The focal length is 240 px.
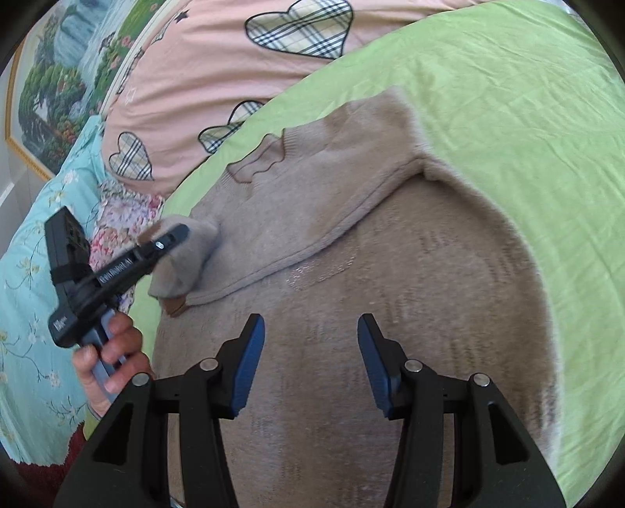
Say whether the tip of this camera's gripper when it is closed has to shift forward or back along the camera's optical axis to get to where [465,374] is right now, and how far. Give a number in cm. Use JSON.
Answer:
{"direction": "back", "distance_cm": 3.2}

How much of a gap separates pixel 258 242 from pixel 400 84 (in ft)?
0.999

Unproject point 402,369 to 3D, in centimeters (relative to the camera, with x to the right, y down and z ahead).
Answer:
(3.1, 3.7, 7.4)

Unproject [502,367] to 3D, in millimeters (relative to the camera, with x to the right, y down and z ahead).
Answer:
(96, 53, 84)

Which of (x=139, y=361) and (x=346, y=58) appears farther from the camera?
(x=346, y=58)

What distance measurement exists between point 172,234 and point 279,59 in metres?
0.438

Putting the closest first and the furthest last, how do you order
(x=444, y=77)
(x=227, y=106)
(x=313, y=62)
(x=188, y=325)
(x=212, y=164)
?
(x=444, y=77) < (x=188, y=325) < (x=313, y=62) < (x=227, y=106) < (x=212, y=164)

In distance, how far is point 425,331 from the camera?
12.8cm

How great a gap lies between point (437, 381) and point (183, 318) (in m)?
0.374

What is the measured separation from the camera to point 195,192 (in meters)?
0.537

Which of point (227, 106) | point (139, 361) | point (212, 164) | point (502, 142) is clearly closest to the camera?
point (502, 142)

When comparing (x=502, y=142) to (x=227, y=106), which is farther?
(x=227, y=106)

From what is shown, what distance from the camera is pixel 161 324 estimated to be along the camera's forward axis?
381mm

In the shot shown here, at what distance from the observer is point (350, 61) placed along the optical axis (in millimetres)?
356

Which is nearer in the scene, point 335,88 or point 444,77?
point 444,77

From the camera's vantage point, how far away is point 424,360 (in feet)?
0.391

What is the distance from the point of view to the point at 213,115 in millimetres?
488

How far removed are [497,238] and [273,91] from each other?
54.2 centimetres

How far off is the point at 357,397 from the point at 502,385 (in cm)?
9.4

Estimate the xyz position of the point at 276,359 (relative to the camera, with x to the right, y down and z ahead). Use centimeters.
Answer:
(-3.2, 9.0, 20.9)

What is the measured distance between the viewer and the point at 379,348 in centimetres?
8.7

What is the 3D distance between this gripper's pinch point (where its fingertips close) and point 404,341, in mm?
57

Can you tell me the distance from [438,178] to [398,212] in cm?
4.4

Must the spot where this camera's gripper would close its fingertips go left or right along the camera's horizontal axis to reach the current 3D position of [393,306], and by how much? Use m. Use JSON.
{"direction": "right", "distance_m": 0.054}

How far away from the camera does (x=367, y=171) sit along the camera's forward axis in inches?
9.08

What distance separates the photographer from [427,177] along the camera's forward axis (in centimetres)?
16.6

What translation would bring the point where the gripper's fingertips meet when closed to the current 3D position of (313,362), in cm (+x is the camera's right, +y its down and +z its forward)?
(0.0, 4.4, 5.4)
